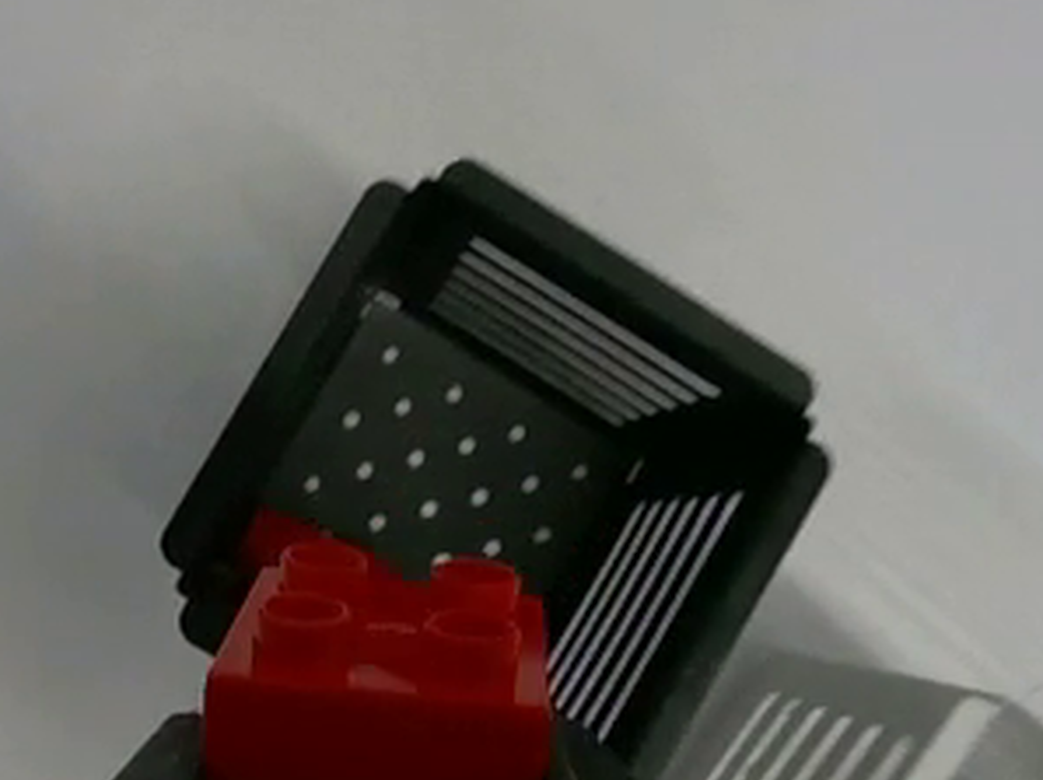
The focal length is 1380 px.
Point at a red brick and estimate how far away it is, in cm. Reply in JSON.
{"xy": [383, 701], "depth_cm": 12.4}
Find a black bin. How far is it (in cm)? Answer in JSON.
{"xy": [659, 599], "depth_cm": 24.6}
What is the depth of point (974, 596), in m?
0.33
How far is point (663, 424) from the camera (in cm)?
27.4
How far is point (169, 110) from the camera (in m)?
0.31
